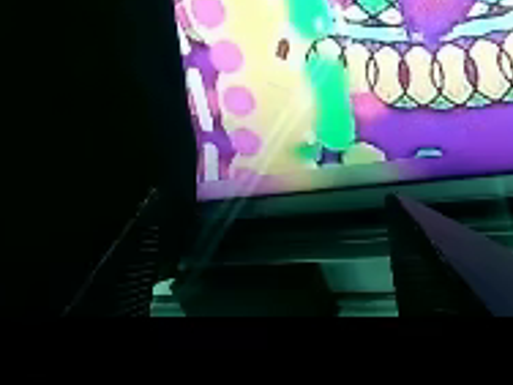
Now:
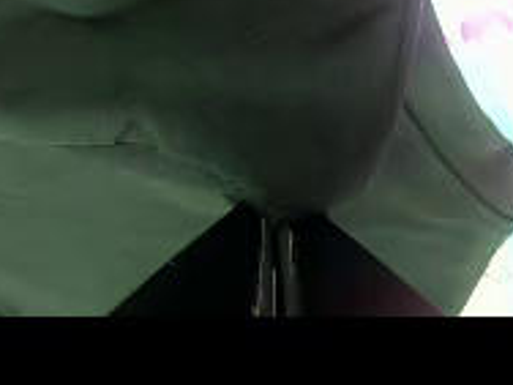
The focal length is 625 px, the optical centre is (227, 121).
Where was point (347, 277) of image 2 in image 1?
on the gripper
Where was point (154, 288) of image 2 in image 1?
on the gripper
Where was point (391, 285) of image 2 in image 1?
on the gripper
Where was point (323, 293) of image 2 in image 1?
on the gripper
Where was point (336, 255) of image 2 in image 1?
on the gripper
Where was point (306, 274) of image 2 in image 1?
on the gripper
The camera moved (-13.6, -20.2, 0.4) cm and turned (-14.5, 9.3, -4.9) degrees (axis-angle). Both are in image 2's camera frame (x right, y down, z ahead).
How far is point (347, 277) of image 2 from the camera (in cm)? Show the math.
Same point in image 1: it moves with the camera, so can't triangulate
Depth by eye ≈ 11.6 cm
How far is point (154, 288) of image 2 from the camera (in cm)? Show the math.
Same point in image 1: it moves with the camera, so can't triangulate
Depth by eye ≈ 11.0 cm
